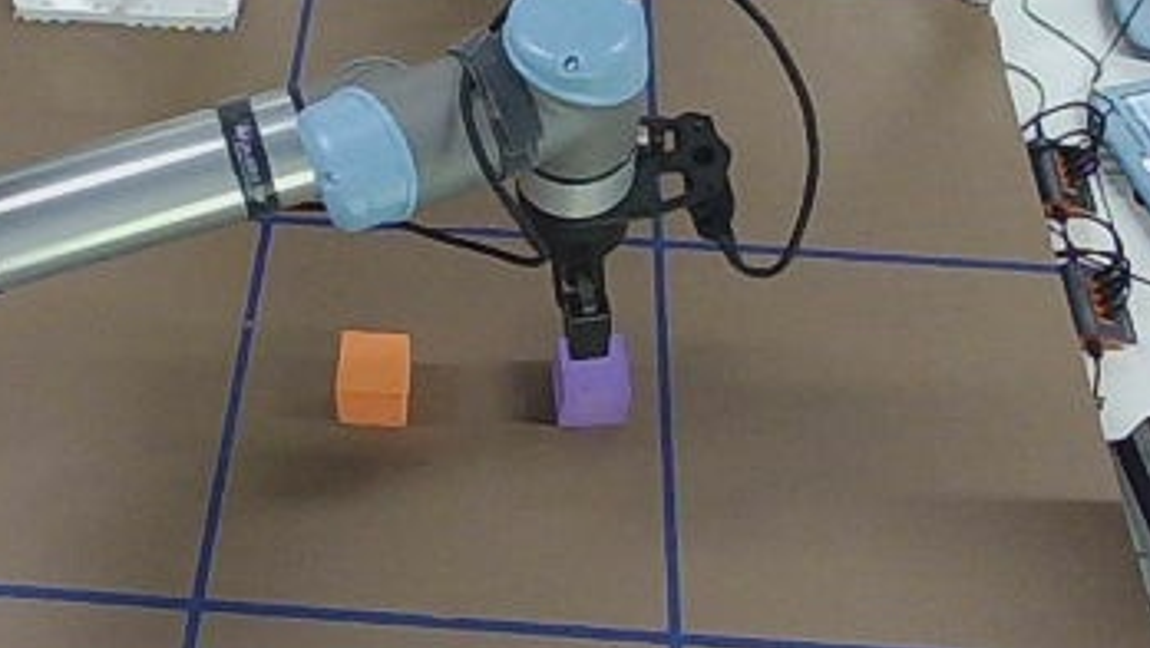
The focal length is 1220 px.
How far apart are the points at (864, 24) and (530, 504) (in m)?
0.724
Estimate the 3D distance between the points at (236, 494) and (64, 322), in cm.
25.6
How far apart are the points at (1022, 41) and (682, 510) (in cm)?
86.5
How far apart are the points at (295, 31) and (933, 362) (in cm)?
76.8
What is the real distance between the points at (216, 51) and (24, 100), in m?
0.216
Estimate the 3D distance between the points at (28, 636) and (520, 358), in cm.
49.2
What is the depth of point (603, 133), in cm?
68.1
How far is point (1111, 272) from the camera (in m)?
1.267
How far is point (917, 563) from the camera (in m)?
1.036
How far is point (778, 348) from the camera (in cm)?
116.1
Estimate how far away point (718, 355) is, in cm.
115.7
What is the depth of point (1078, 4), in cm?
157.9
